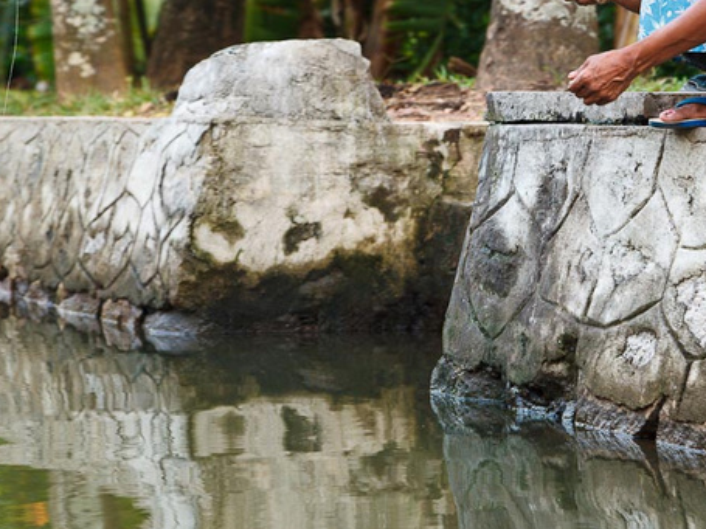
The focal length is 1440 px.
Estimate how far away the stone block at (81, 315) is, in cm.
647.3
